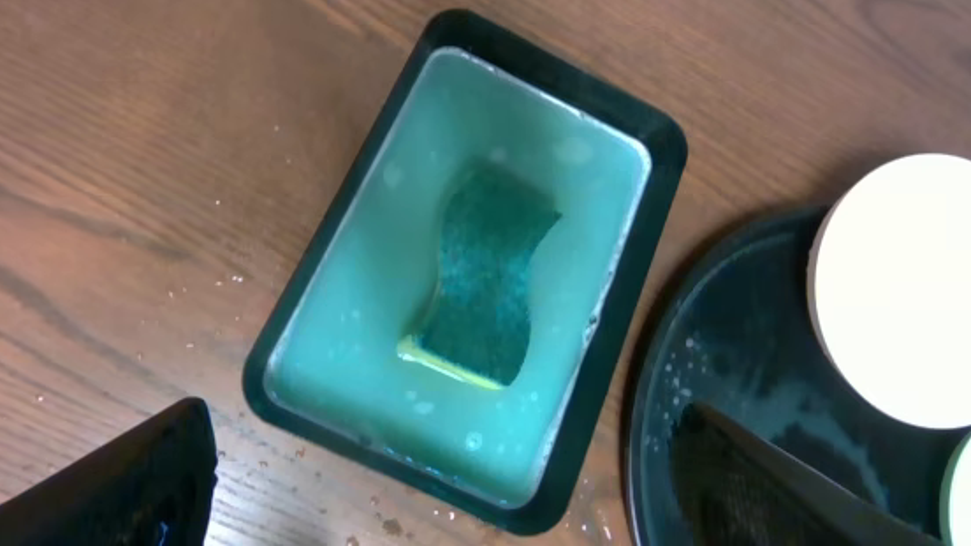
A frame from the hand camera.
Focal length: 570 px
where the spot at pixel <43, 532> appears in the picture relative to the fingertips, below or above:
below
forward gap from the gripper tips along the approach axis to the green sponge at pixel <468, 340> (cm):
19
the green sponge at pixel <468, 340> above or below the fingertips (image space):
above
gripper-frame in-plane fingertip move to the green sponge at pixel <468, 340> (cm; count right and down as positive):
+1, +13
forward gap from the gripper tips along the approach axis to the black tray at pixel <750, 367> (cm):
23
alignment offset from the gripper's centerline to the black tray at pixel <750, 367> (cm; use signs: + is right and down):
+20, +18
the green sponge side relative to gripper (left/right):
right
